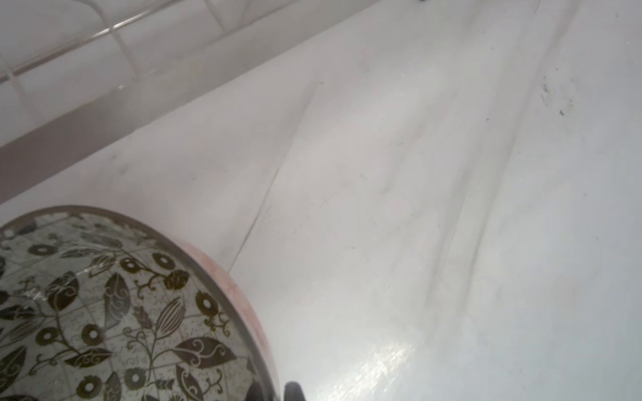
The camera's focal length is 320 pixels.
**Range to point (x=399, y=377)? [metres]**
Roughly 0.18 m.

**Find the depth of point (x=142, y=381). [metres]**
Roughly 0.11 m.

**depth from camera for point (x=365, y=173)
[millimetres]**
Roughly 187 mm.

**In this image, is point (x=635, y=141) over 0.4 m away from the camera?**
No.

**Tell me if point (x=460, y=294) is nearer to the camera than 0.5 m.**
Yes.

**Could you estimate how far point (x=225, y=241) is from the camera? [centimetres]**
Roughly 16 cm.

